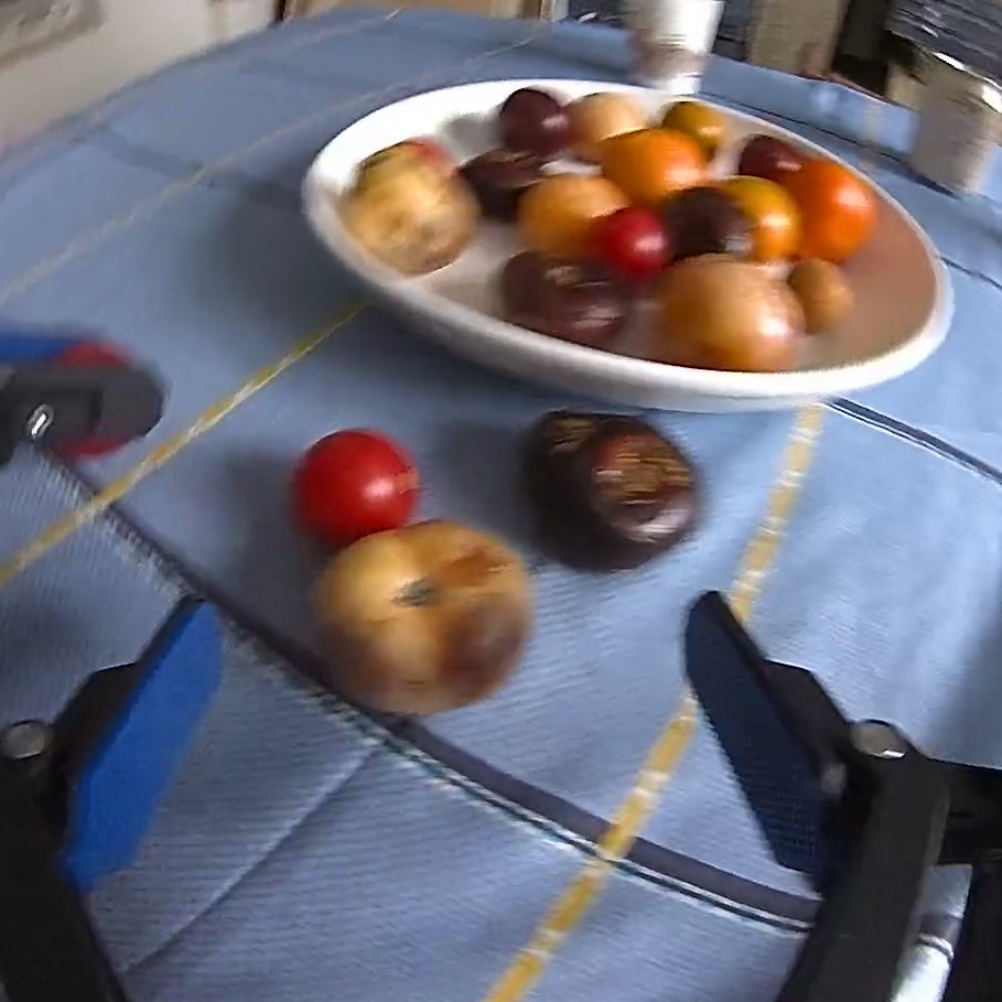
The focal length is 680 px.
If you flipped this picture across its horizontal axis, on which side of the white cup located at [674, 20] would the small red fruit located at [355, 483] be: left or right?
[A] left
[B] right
A
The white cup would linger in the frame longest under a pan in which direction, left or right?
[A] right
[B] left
A
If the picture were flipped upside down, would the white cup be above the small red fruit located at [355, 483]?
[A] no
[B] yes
A
